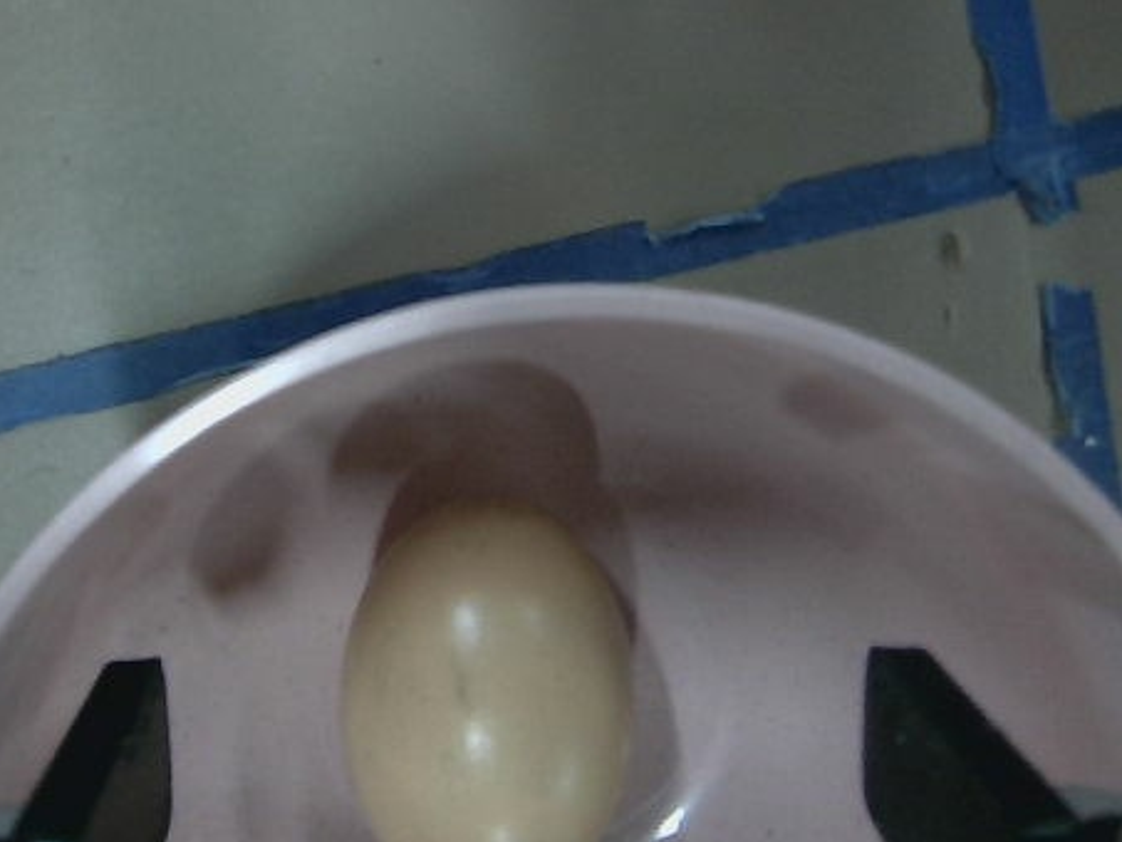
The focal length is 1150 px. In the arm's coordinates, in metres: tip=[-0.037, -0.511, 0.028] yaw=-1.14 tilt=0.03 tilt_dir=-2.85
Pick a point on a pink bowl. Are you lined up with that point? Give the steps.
Pink bowl: at (793, 499)
Where the gripper would land: (506, 684)
Error right in the image: about 0.044 m
Error up in the image: about 0.022 m
Image right, in the arm's axes = (cos(yaw), sin(yaw)) = (cos(-1.14), sin(-1.14)) = (0.418, -0.909)
Image up, in the arm's axes = (-sin(yaw), cos(yaw)) = (0.909, 0.418)
Move = error right * image right + error up * image up = 0.044 * (0.418, -0.909) + 0.022 * (0.909, 0.418) = (0.038, -0.031) m
New position = tip + move = (-0.037, -0.511) + (0.038, -0.031) = (0.001, -0.542) m
Length of the move = sqrt(0.038^2 + (-0.031)^2) = 0.049 m
Lined up (within 0.02 m)? 0.049 >= 0.02, so no
